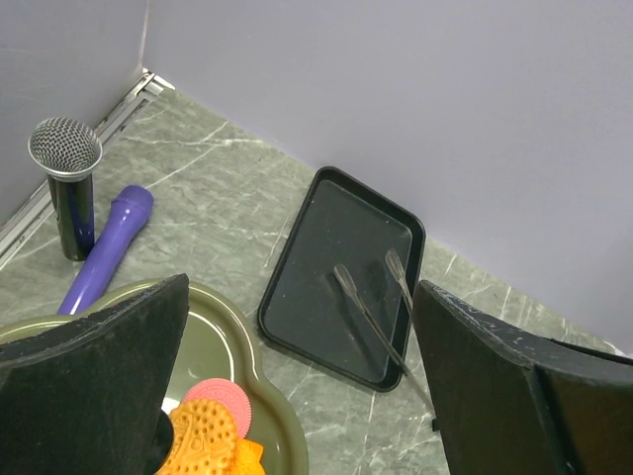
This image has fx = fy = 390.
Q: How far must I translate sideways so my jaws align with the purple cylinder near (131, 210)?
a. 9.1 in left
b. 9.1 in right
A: a. 9.1 in left
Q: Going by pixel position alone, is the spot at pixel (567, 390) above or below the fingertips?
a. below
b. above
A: a. below
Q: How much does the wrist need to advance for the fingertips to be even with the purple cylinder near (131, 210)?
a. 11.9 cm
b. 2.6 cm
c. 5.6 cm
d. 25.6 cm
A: d. 25.6 cm
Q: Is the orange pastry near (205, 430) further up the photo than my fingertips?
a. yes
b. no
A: b. no
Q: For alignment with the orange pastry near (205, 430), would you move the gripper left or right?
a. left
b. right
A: a. left
